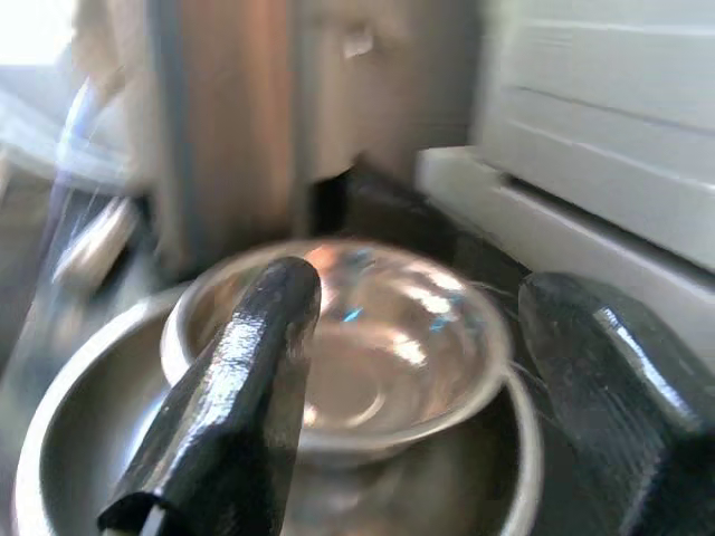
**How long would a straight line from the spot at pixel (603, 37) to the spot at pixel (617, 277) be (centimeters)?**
17.6 cm.

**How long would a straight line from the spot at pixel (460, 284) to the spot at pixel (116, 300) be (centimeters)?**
22.2 cm.

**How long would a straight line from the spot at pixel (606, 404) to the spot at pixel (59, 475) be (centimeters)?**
16.9 cm.

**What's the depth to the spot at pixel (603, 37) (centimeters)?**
32.0 cm.

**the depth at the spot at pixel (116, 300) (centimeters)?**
29.2 cm.

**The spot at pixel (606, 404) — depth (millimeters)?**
67 mm.

